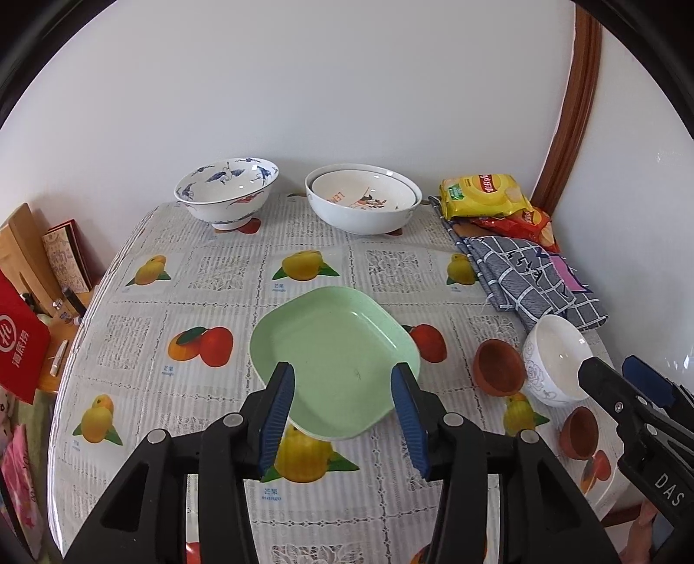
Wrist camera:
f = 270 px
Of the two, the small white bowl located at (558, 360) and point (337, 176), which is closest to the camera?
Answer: Pretty sure it's the small white bowl located at (558, 360).
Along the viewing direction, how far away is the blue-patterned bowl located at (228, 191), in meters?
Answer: Looks like 0.45 meters.
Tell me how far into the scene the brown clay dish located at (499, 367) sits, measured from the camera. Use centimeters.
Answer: I'd estimate 27 centimeters.
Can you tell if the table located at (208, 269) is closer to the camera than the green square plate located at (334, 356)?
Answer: No.
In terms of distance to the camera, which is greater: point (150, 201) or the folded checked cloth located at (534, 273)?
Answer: Farther: point (150, 201)
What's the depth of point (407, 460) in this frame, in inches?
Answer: Approximately 8 inches.
